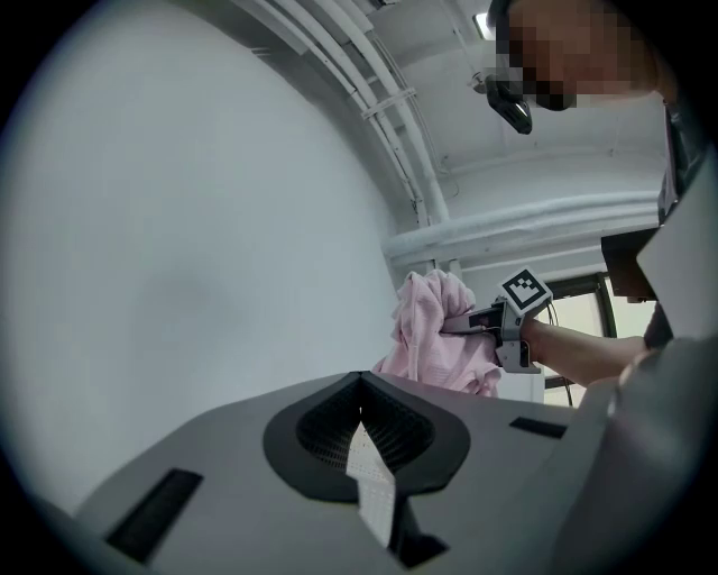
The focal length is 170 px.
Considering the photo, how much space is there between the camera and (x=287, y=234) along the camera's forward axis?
0.586 meters

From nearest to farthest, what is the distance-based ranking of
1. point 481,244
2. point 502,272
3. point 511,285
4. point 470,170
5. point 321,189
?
point 511,285
point 321,189
point 481,244
point 502,272
point 470,170

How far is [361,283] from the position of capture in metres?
0.987

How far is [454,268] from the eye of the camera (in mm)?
1275

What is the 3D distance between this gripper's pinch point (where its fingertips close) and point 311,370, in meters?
0.572

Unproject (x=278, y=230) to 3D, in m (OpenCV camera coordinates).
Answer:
(-0.289, -0.207, 0.554)

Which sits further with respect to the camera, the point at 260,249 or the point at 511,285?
the point at 260,249

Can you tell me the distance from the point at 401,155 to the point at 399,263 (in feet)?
3.074

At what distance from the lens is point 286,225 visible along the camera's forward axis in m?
0.584

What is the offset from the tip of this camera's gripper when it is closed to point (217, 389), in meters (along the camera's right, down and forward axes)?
(-0.369, 0.201, 0.205)

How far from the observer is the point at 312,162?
2.442ft

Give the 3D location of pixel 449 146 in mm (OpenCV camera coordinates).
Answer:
(1027, -1635, 1473)

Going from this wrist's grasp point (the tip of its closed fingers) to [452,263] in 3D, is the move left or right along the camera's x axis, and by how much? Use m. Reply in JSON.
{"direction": "right", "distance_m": 0.762}

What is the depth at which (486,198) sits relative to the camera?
1322 mm

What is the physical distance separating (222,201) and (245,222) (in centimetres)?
9.5

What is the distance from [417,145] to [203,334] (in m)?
1.739

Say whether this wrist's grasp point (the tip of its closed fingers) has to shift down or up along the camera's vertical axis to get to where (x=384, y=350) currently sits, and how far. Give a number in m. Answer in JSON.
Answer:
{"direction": "down", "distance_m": 0.377}

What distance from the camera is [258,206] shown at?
490mm

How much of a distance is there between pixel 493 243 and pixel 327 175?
122.5 cm

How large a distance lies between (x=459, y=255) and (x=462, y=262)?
0.275 m

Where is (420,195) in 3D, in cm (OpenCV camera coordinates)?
(62.0, -95.5, 156.4)

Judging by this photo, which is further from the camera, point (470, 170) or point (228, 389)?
point (470, 170)

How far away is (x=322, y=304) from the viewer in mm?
694

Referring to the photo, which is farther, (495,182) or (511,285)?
(495,182)

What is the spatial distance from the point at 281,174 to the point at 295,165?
0.402 ft

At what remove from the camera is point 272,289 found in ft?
1.666

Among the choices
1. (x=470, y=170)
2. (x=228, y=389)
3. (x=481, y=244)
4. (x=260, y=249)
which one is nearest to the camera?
(x=228, y=389)
